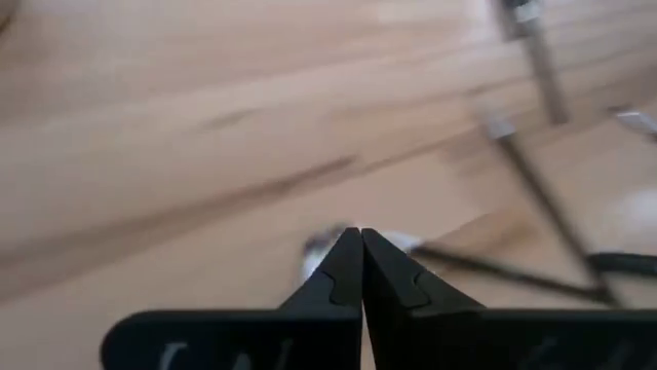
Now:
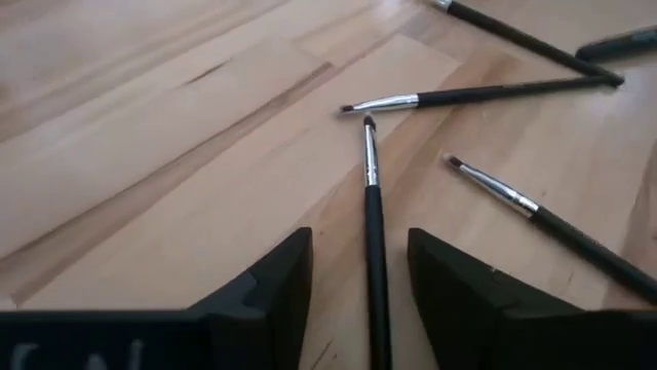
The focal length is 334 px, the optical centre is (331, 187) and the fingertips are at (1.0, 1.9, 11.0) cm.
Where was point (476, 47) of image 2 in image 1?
[508, 201]
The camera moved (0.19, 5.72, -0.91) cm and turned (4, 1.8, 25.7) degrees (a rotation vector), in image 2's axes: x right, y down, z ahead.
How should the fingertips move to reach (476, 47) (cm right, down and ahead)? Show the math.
Match in image 1: (508, 201)
Lens distortion: small
With the camera's turn undone = (508, 201) rotated by (-4, -1.8, -25.7) degrees = (489, 149)
Parallax in y = 149 - 47 = 102 px
Pixels from centre = 149 - 187 = -38 px
Depth = (focal length * move down - pixels from centre * move ahead) / parallax = (334 * 5.72 - (-38) * (-0.91)) / 102 = (1910.48 - 34.58) / 102 = 1875.9 / 102 = 18.4 cm
Right of the camera = (x - centre x) * depth / focal length = (476 - 331) * 18.4 / 334 = 8.0 cm
Down from the camera = (y - centre y) * depth / focal length = (47 - 187) * 18.4 / 334 = -7.7 cm
Offset = (right, down, depth) - fingertips = (8.0, -7.7, 18.4) - (1.0, 1.9, 11.0) = (7.0, -9.6, 7.4) cm
If I closed now, would that point be between the fingertips? no
